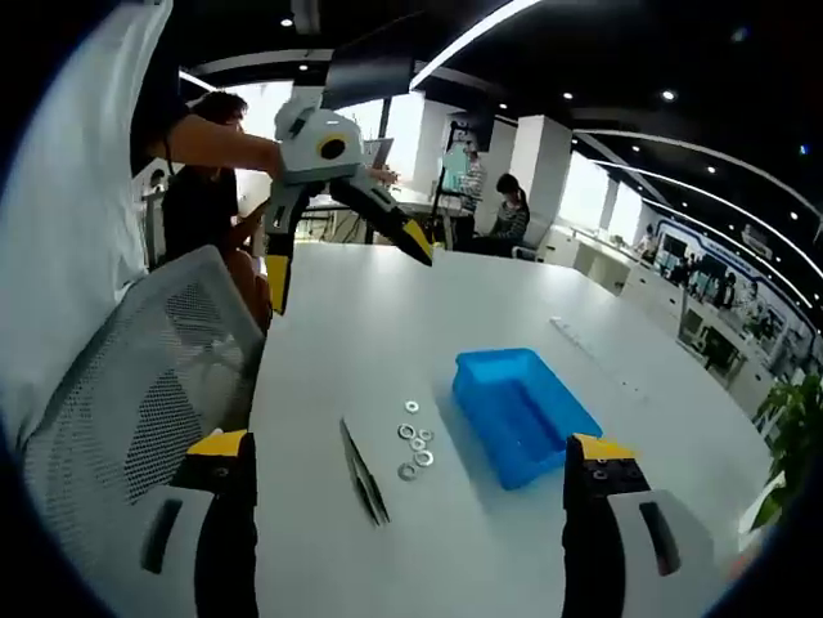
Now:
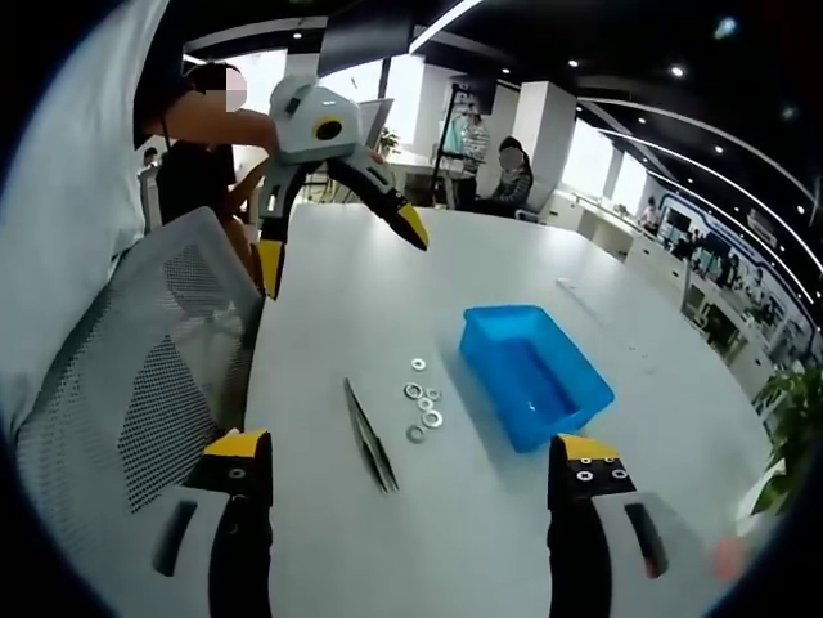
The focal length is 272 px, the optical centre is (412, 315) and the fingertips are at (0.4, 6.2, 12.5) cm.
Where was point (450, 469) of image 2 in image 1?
[440, 504]
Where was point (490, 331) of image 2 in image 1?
[482, 374]
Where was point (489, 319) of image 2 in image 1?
[481, 363]
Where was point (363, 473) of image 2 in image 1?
[356, 507]
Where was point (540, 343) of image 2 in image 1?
[531, 384]
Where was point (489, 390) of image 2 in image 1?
[480, 431]
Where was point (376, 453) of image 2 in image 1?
[370, 489]
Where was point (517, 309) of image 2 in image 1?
[509, 352]
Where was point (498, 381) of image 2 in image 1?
[488, 423]
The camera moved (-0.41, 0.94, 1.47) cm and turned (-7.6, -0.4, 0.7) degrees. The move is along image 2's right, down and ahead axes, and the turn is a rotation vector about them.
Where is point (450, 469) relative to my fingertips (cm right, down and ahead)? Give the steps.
In image 1: (440, 504)
Lens distortion: too large to triangulate
Depth by eye ~ 20.5 cm
Right of the camera ~ 3.3 cm
Down from the camera ~ 13.1 cm
From the fingertips = (right, down, depth) - fingertips = (3.3, 13.1, 20.5) - (0.4, 6.2, 12.5) = (2.9, 6.9, 8.0) cm
Between the fingers? no
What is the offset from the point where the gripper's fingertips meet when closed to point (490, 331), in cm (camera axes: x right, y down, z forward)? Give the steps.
In image 1: (482, 374)
Lens distortion: small
Corrected for the turn = (482, 374) rotated by (7.6, 0.4, -0.7) degrees = (483, 336)
Disparity in x = 483 - 490 = -7 px, too small to triangulate
Depth by eye ~ 33.3 cm
Right of the camera ~ 9.8 cm
Down from the camera ~ 2.0 cm
From the fingertips = (right, down, depth) - fingertips = (9.8, 2.0, 33.3) - (0.4, 6.2, 12.5) = (9.4, -4.2, 20.8) cm
Between the fingers? no
